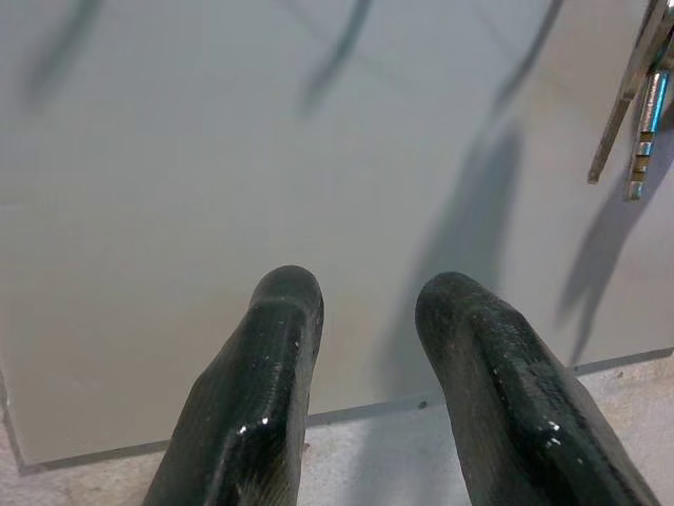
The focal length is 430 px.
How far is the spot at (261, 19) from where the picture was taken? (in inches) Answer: 4.1 inches
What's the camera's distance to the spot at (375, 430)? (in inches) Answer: 6.6 inches
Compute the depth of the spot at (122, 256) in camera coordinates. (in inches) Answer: 4.4 inches
